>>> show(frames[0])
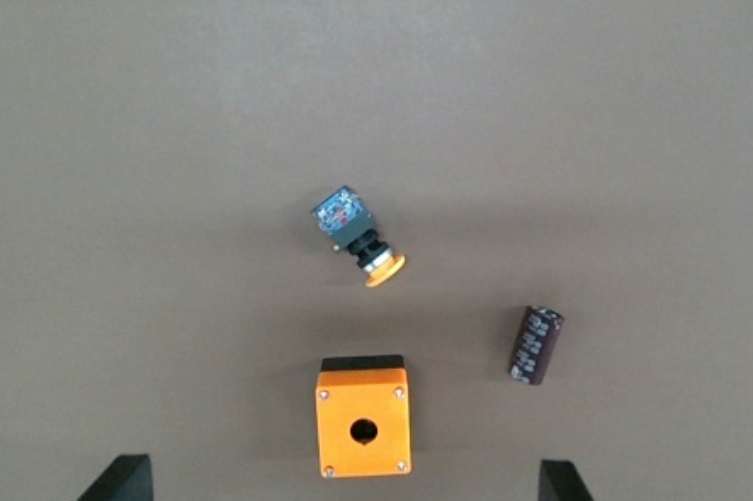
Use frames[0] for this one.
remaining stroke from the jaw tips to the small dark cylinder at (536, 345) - 37.1 cm
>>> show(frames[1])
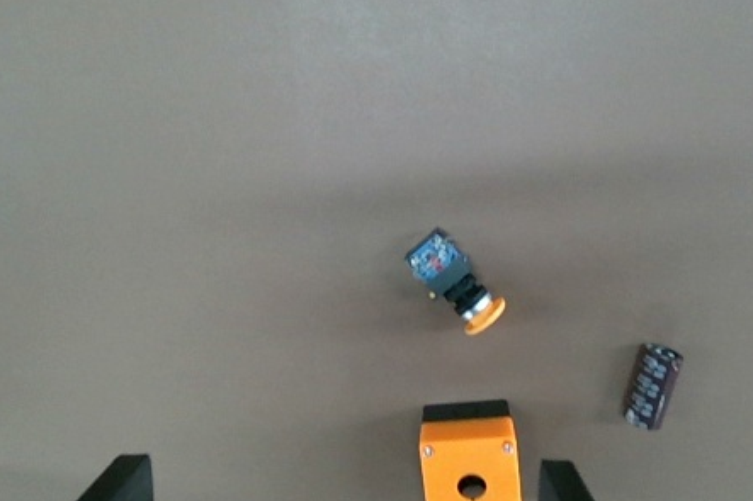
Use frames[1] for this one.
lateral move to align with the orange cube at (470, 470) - Right 6.9 cm
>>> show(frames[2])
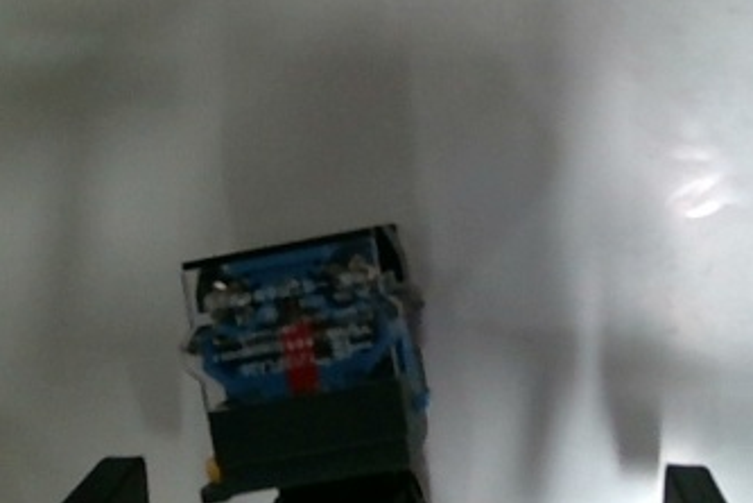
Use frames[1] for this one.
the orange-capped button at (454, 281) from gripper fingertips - 33.2 cm
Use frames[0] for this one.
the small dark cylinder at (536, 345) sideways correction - Right 13.0 cm
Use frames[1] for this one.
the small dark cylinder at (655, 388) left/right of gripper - Right
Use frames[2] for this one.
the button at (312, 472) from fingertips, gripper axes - Left 1.5 cm, up 1.3 cm, back 2.2 cm
